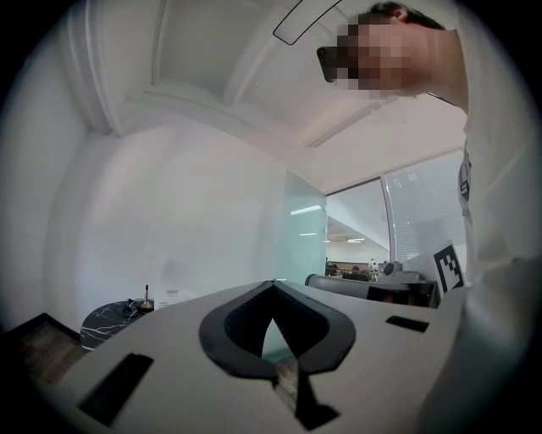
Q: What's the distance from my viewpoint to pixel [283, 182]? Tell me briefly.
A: Depth: 5.1 ft.
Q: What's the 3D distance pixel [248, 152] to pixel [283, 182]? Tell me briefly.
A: 1.8 ft
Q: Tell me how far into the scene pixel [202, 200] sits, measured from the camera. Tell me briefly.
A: Close to 3.5 ft.
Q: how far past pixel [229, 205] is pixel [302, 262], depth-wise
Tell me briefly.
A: 1.1 ft behind.
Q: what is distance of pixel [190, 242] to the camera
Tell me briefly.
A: About 3.1 ft.
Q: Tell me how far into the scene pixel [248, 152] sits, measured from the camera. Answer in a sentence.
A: I'd estimate 4.5 ft.
